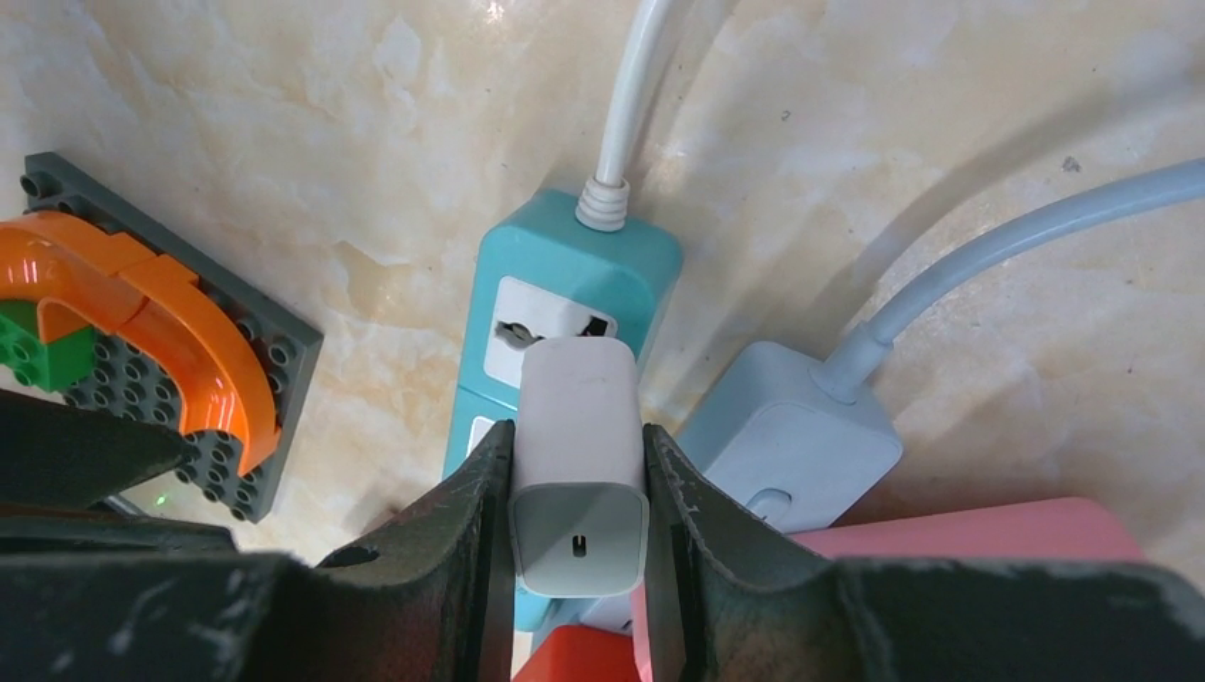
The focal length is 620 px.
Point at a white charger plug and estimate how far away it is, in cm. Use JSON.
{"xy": [579, 503], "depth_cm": 11.4}
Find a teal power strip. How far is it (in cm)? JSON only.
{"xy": [570, 280], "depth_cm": 15.5}
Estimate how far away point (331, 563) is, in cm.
6.8
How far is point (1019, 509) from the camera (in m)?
0.170
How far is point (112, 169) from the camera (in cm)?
22.9
